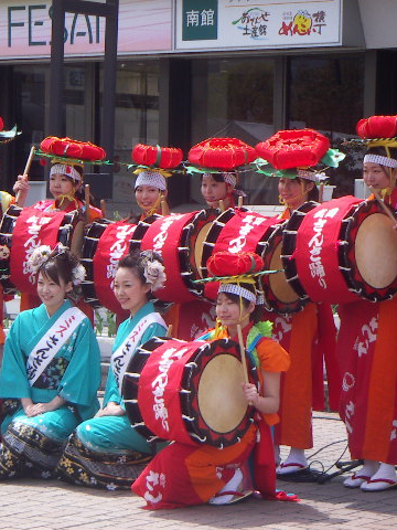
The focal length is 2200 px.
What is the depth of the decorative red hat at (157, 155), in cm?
1160.0
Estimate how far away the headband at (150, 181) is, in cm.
1170.0
